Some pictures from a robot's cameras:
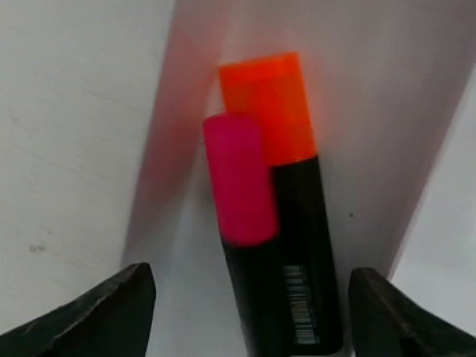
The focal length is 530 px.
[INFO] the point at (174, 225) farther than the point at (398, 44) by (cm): 4.5
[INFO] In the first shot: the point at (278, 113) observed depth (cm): 15.9
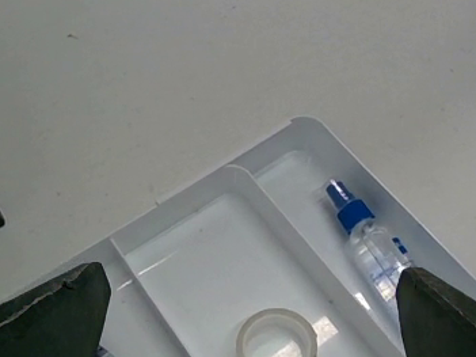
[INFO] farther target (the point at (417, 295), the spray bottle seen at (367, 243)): spray bottle seen at (367, 243)
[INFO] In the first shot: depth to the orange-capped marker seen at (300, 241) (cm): 16.7
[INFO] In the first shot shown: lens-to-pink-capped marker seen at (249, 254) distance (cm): 16.4
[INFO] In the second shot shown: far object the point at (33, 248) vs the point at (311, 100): point at (311, 100)
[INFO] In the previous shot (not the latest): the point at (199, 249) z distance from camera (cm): 20.5
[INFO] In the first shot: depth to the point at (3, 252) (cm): 24.1
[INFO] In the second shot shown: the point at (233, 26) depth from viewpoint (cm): 50.7
